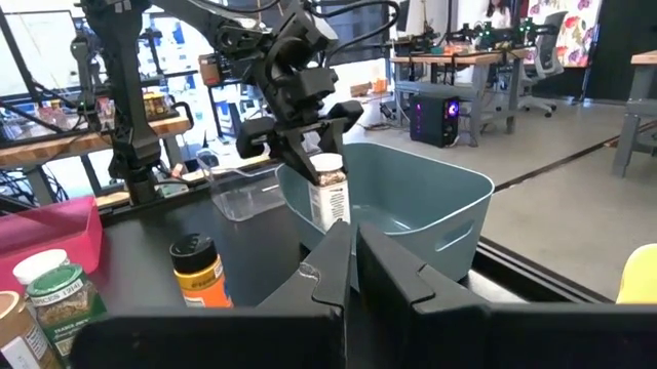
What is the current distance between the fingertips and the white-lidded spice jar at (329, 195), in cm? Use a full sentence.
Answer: The white-lidded spice jar at (329, 195) sits 33.0 cm from the gripper's fingertips.
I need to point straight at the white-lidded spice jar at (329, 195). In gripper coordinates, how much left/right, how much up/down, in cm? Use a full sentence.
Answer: The sideways and vertical offset from the gripper's axis to the white-lidded spice jar at (329, 195) is 0.8 cm to the left and 11.5 cm down.
